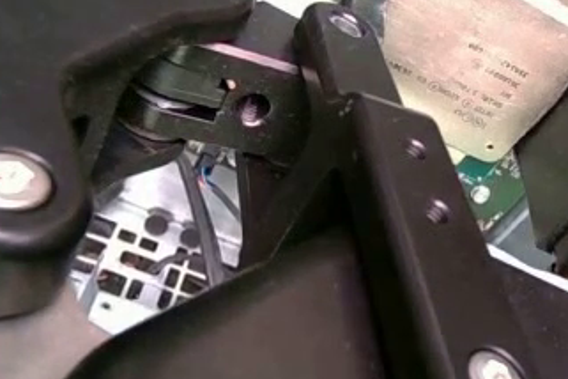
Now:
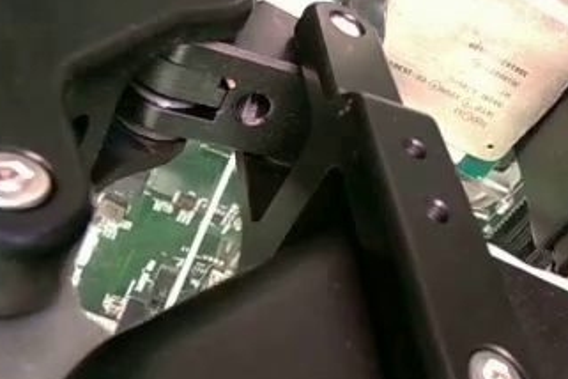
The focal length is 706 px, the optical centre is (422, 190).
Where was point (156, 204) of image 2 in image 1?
hidden
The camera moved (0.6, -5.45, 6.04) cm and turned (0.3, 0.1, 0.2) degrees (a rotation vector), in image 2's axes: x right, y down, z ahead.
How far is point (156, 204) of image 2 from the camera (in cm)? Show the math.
Match in image 1: hidden, so can't triangulate
Estimated depth ≈ 18.9 cm
